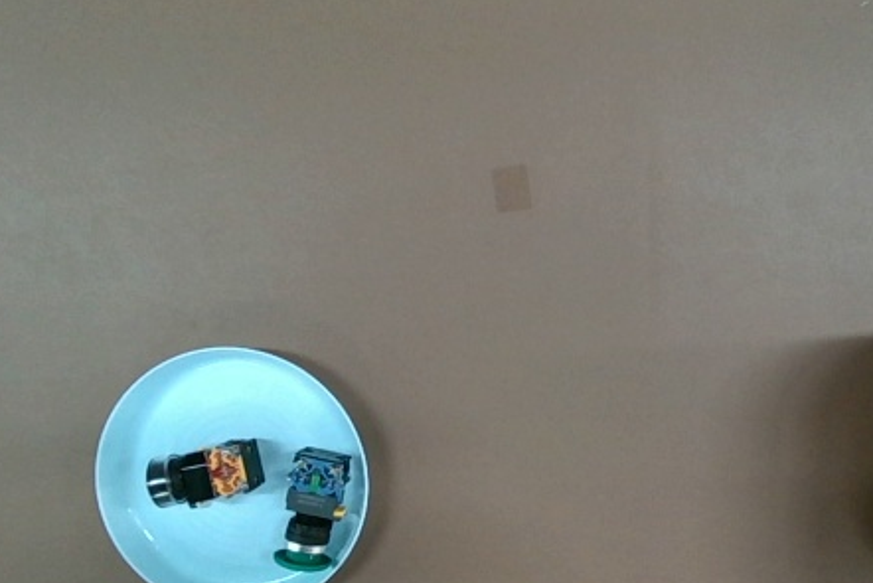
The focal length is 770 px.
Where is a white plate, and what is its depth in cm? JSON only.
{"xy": [206, 556], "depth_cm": 54.1}
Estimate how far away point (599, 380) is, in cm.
53.0
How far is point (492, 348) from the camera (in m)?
0.528
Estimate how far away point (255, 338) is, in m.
0.528
